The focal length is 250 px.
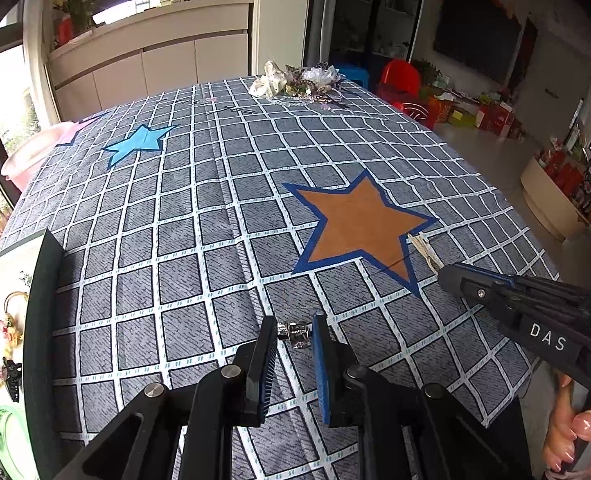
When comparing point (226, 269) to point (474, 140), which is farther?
point (474, 140)

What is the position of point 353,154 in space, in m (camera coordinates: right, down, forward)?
(0.074, -0.110, 0.305)

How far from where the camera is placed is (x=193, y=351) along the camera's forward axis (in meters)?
0.141

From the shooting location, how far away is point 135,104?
442 mm

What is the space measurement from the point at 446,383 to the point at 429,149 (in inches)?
14.06

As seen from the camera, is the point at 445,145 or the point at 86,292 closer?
the point at 86,292

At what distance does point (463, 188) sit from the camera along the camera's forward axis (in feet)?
0.951

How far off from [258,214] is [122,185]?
0.177 metres

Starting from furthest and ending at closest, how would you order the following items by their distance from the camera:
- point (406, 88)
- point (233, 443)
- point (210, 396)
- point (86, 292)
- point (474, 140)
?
point (474, 140) → point (406, 88) → point (86, 292) → point (233, 443) → point (210, 396)

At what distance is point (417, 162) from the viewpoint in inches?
12.55

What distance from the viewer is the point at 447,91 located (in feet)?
6.497

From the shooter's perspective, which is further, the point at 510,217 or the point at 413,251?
the point at 510,217

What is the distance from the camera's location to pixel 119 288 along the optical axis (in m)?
0.162

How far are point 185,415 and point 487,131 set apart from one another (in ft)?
12.026

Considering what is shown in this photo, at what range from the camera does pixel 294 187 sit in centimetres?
24.9

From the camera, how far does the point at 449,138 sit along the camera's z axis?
178.5cm

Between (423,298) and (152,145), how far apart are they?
37.6cm

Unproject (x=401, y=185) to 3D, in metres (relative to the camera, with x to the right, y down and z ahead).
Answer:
(0.122, -0.065, 0.271)

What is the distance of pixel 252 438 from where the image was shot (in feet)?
0.359

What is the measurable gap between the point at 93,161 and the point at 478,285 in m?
0.474

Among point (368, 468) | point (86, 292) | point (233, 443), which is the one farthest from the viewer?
point (86, 292)

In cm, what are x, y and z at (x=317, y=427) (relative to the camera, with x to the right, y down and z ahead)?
(1.3, 10.8, 11.7)

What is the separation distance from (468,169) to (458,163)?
0.019 meters
